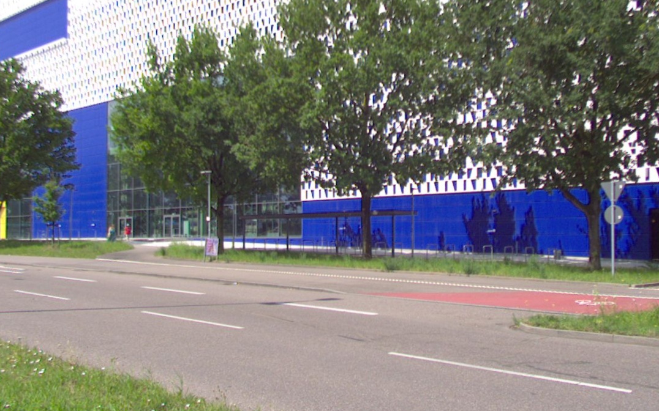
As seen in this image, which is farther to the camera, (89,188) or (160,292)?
(89,188)

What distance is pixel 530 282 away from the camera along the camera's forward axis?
19881 mm

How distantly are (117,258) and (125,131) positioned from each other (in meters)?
7.68

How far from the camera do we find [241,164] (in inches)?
1311

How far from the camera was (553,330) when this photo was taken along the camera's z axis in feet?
32.8

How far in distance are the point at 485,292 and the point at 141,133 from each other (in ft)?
75.2

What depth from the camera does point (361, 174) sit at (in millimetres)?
28784

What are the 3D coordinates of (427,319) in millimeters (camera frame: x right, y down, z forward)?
(1960, 2218, 12125)

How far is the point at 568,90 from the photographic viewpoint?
20.6m

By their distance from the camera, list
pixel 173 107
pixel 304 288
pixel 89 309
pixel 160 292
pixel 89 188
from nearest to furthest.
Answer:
1. pixel 89 309
2. pixel 160 292
3. pixel 304 288
4. pixel 173 107
5. pixel 89 188

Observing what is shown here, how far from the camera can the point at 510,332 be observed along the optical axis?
1047cm

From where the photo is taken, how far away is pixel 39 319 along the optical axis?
10552 mm

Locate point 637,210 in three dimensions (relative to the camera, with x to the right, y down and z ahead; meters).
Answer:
(17.89, 0.30, 35.17)

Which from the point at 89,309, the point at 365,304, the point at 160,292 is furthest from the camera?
the point at 160,292

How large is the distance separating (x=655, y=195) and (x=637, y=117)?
11.7 meters

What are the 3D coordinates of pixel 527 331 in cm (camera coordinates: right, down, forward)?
(346, 215, 1056)

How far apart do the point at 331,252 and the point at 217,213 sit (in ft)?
30.8

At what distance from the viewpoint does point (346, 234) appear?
157 feet

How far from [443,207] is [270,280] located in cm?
2382

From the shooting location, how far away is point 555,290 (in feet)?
58.1

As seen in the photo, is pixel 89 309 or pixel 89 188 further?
pixel 89 188

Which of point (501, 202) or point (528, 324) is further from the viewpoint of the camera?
point (501, 202)

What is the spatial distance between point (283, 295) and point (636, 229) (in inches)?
1029
